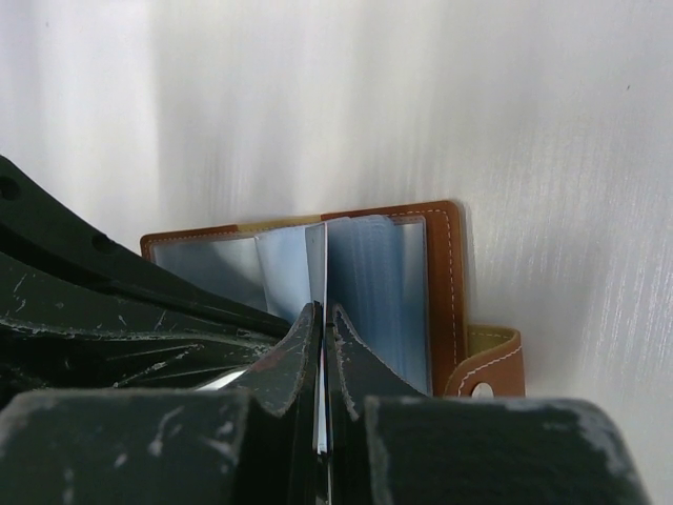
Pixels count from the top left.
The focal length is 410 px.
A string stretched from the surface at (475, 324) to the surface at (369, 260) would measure 4.3 cm.
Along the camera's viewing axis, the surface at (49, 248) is 12.9 cm out.
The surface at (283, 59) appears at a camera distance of 17.3 cm.
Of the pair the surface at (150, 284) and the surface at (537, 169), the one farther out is the surface at (150, 284).
